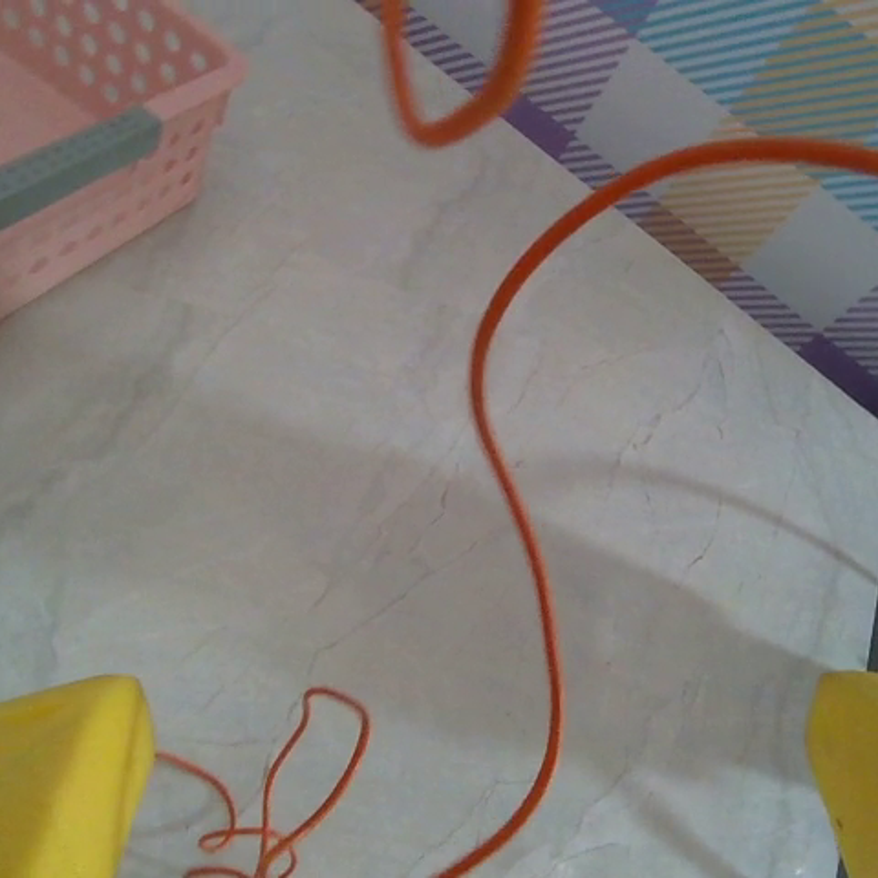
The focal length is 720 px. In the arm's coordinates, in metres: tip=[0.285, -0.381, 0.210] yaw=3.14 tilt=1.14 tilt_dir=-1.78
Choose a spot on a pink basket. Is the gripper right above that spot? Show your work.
Pink basket: pixel (57, 119)
Going straight down, the gripper lands at: (238, 867)
Gap right in the image ≈ -0.150 m
Gap up in the image ≈ 0.313 m
Image right, in the arm's axes = (cos(yaw), sin(yaw)) = (cos(3.14), sin(3.14)) = (-1.000, 0.002)
Image up, in the arm's axes = (-sin(yaw), cos(yaw)) = (-0.002, -1.000)
Move = gap right × image right + gap up × image up = -0.150 × (-1.000, 0.002) + 0.313 × (-0.002, -1.000) = (0.149, -0.313) m
New position = tip + move = (0.285, -0.381) + (0.149, -0.313) = (0.434, -0.694) m
Length of the move = √(0.149² + (-0.313)²) = 0.347 m
Lined up (within 0.02 m)? 0.347 ≥ 0.02, so no
